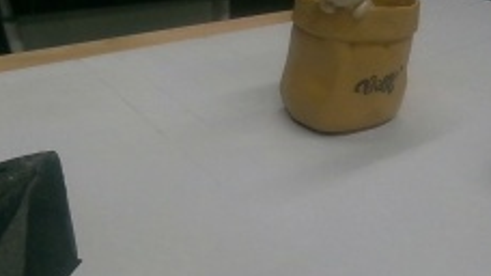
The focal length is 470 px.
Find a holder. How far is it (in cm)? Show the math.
Location: (347, 59)
Edges: (291, 29), (409, 53)
Size in pixels = √((409 - 291)² + (53 - 29)²) = 120 px
Real size ≈ 7.4 cm
Depth = focal length · real size / size in pixels = 470 · 7.4 / 120 = 29.0 cm
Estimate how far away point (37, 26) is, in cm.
148.9
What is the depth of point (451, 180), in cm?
26.3
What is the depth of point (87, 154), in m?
0.27
